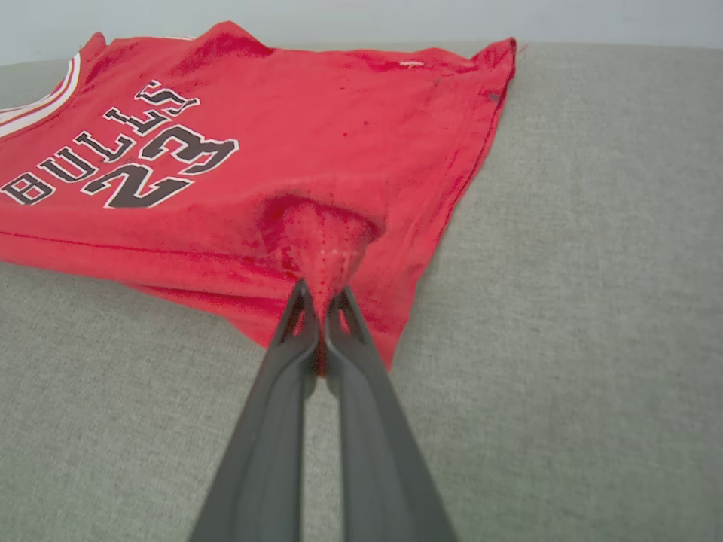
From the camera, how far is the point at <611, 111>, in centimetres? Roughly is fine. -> About 25 centimeters
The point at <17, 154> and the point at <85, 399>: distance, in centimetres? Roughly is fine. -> About 25 centimeters
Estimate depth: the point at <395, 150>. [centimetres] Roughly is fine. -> About 23 centimeters
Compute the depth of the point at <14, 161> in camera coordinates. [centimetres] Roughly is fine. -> About 26 centimeters
